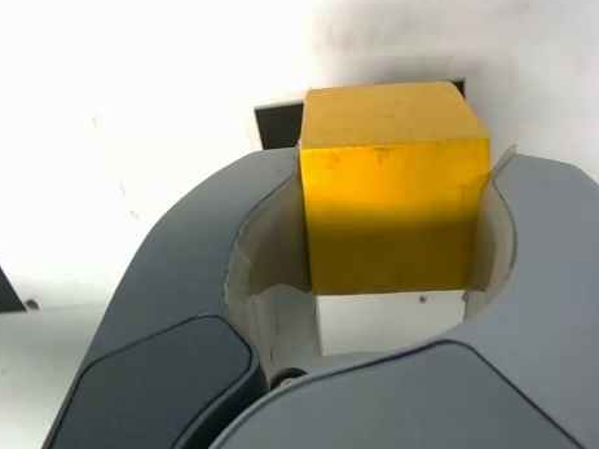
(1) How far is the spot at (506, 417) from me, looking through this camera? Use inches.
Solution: Approximately 2.2 inches.
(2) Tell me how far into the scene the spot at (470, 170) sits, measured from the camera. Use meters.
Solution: I'd say 0.101 meters.
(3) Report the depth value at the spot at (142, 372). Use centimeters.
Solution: 7.0 centimeters from the camera.
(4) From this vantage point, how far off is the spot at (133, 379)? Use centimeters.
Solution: About 6.9 centimeters.
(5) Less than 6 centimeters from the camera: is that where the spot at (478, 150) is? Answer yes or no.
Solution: No.
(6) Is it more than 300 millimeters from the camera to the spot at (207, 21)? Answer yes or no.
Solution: No.
